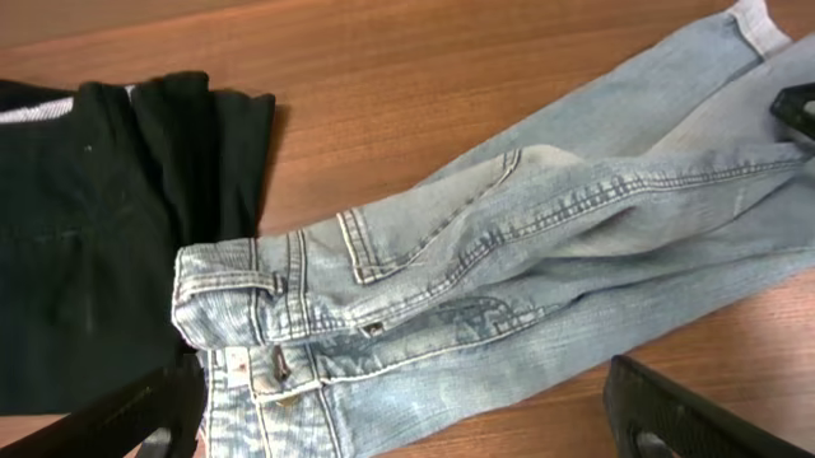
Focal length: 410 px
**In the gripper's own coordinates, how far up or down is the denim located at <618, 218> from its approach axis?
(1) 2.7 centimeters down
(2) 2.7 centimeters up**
1

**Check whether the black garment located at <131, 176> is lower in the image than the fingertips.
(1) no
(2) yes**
1

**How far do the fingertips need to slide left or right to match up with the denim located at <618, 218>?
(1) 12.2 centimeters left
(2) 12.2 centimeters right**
2

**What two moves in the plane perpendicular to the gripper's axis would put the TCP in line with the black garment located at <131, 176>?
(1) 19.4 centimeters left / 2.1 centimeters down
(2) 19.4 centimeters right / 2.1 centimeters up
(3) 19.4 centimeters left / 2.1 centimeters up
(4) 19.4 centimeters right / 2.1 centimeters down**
1

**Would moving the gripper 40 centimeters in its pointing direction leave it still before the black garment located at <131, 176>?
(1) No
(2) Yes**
1

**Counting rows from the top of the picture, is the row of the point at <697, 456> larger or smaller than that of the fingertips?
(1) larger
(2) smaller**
1

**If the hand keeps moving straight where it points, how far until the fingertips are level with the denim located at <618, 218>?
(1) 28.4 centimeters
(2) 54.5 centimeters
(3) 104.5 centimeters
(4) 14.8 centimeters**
4

